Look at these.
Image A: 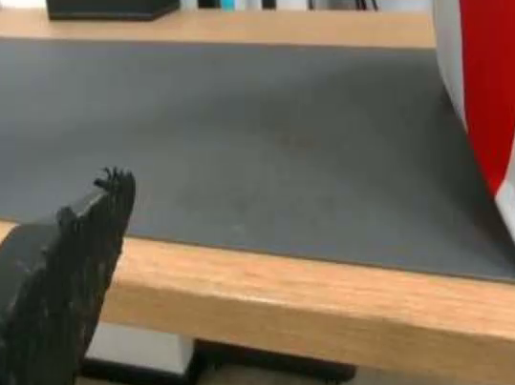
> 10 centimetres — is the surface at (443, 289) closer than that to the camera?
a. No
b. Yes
a.
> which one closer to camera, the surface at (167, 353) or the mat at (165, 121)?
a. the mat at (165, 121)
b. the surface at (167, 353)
a.
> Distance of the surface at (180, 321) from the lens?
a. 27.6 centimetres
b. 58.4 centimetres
a.
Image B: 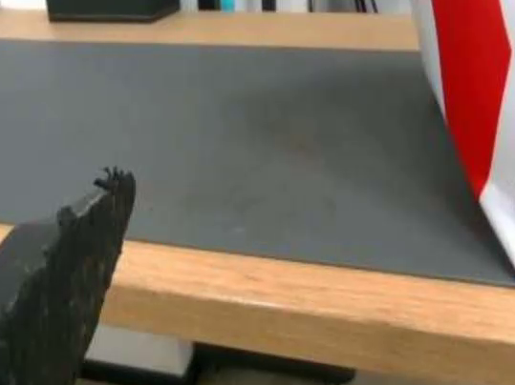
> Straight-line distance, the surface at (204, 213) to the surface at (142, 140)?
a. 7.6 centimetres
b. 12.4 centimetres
b.
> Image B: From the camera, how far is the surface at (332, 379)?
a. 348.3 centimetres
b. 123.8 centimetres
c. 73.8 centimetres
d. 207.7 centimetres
b.
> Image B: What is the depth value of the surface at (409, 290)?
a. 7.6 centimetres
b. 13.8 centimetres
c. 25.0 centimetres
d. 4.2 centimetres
c.
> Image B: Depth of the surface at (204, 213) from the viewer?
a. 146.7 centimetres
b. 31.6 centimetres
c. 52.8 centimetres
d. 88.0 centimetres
b.
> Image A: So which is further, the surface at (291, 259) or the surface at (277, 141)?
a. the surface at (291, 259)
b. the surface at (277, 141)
b.
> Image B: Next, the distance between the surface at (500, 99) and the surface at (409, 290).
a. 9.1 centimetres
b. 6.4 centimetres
a.
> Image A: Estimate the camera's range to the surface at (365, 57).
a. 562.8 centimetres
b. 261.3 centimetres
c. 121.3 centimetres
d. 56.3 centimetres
d.
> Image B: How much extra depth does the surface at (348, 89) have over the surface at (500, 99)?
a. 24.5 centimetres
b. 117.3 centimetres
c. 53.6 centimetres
a.
